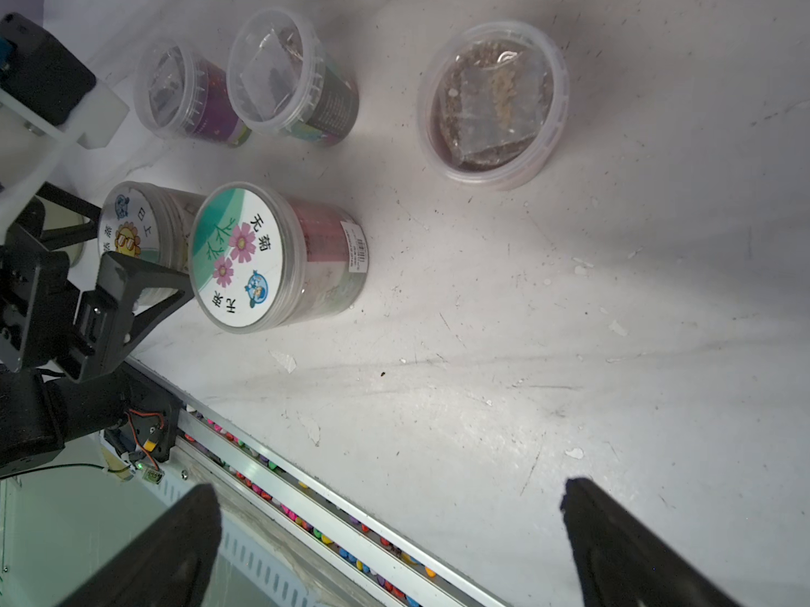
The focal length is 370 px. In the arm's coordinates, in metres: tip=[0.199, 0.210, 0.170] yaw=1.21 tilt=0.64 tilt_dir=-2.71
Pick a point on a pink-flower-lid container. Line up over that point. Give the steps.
Pink-flower-lid container: pixel (240, 256)
Going straight down, the gripper lands at: (506, 370)
Gap right in the picture ~ -0.133 m
Gap up in the picture ~ 0.065 m
Picture right, in the arm's axes = (cos(yaw), sin(yaw)) = (cos(1.21), sin(1.21)) = (0.353, 0.936)
Picture up, in the arm's axes = (-sin(yaw), cos(yaw)) = (-0.936, 0.353)
Move = gap right * picture right + gap up * picture up = -0.133 * (0.353, 0.936) + 0.065 * (-0.936, 0.353) = (-0.108, -0.102) m
New position = tip + move = (0.199, 0.210) + (-0.108, -0.102) = (0.091, 0.108) m
Distance to move = sqrt((-0.108)**2 + (-0.102)**2) = 0.149 m
Lined up already (within 0.02 m)? 0.149 >= 0.02, so no
